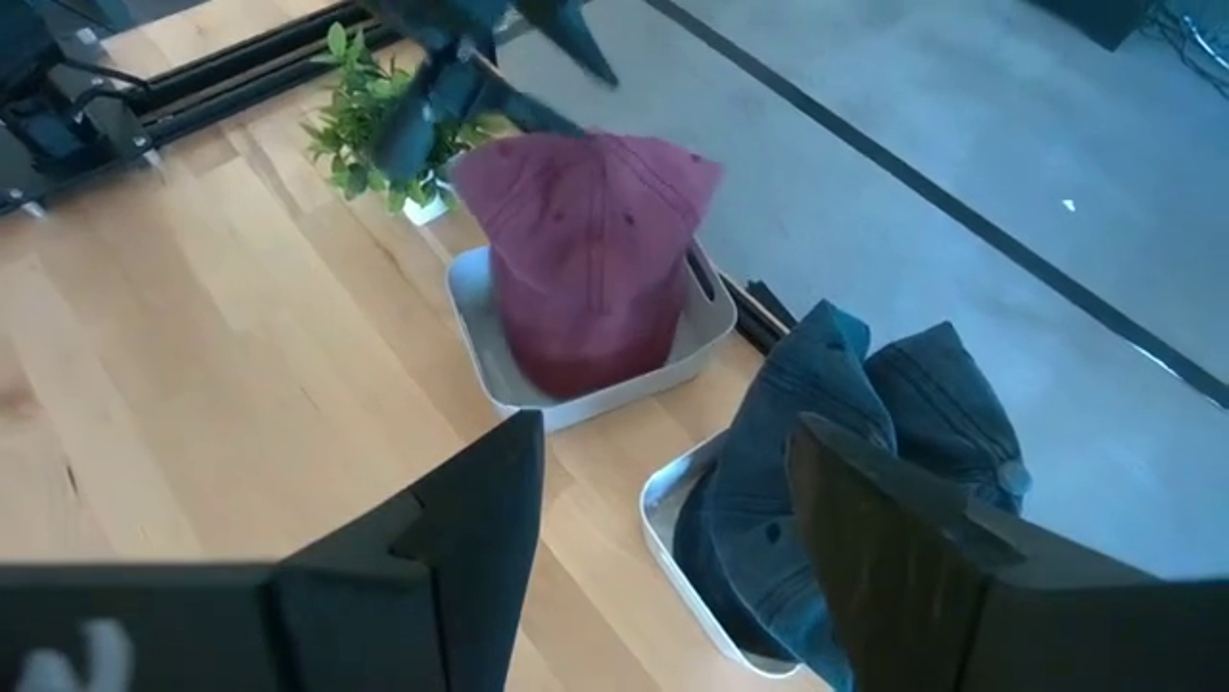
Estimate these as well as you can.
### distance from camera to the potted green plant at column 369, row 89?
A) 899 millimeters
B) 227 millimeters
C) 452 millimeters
C

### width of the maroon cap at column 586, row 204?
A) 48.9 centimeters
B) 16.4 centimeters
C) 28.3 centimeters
B

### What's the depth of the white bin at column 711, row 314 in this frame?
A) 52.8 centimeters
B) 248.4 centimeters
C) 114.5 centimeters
A

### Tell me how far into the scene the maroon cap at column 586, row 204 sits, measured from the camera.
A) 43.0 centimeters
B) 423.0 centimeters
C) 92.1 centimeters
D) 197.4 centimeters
A

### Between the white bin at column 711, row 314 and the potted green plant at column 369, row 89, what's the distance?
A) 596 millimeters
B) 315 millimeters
B

